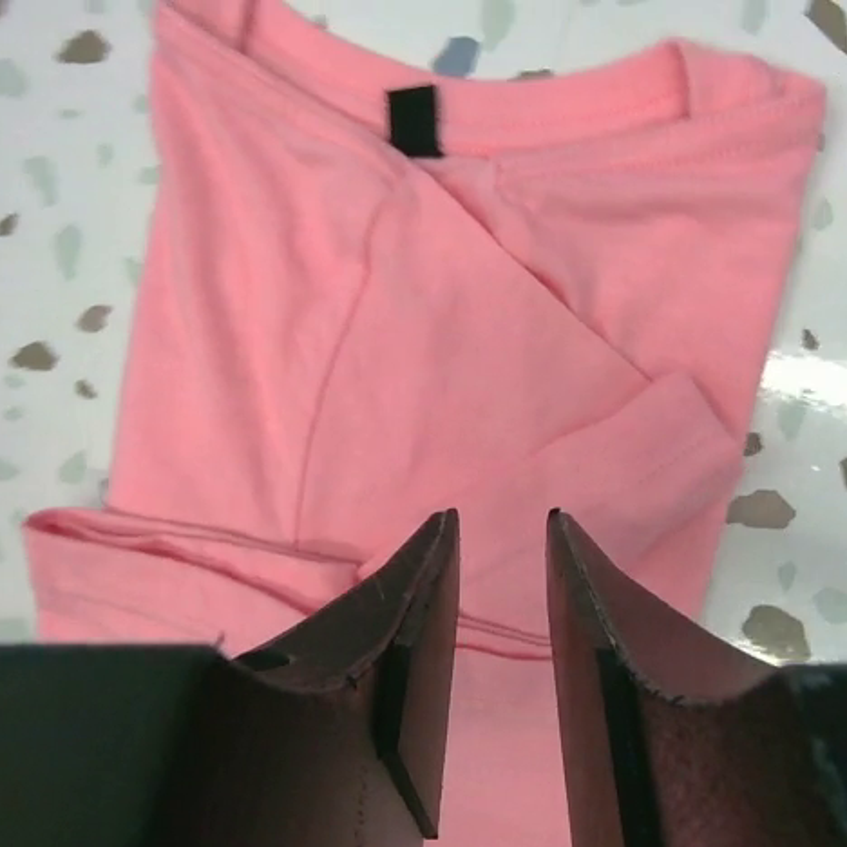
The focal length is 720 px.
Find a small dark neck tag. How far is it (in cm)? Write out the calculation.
Pixel: (413, 104)
Endpoints: (409, 89), (417, 155)
Span in the image = sqrt((417 - 409)**2 + (155 - 89)**2) = 66 px
Real span ~ 2.0 cm
Distance from the camera = focal length * real span / span in the image = 720 * 2.0 / 66 = 21.8 cm
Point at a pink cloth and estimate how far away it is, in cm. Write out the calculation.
Pixel: (514, 326)
Endpoints: (132, 347), (727, 497)
Span in the image = sqrt((727 - 132)**2 + (497 - 347)**2) = 614 px
Real span ~ 20.3 cm
Distance from the camera = focal length * real span / span in the image = 720 * 20.3 / 614 = 23.8 cm
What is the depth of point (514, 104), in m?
0.211
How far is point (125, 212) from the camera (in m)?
0.241
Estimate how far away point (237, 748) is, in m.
0.040
